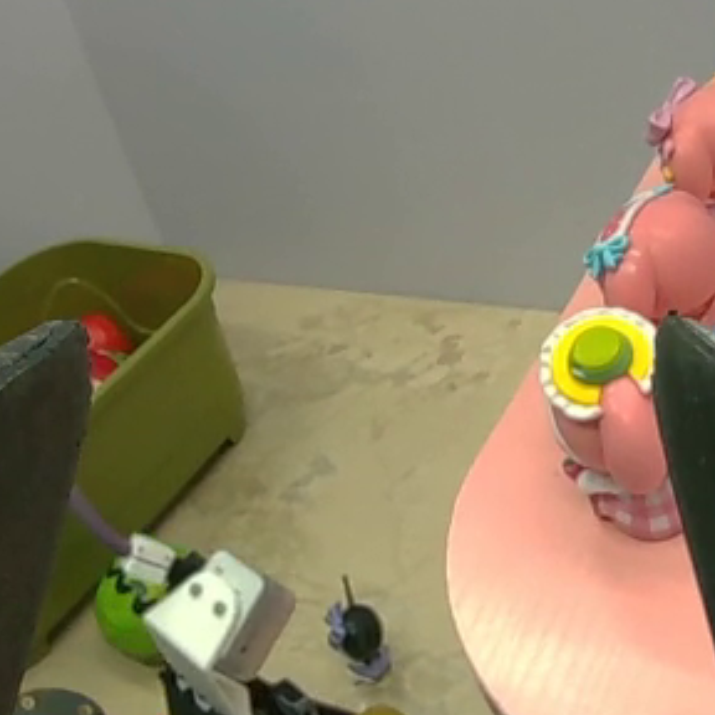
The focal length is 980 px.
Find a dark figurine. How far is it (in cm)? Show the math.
Position in the image: (351, 621)
Opposite edges: (333, 604), (388, 671)
Span in the image = sqrt((388 - 333)^2 + (671 - 604)^2) = 87 px
Actual span ≈ 6.0 cm
Distance = focal length * actual span / span in the image = 980 * 6.0 / 87 = 67.6 cm
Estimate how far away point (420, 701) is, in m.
0.639
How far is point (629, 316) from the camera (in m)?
0.255
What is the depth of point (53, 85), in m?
1.078
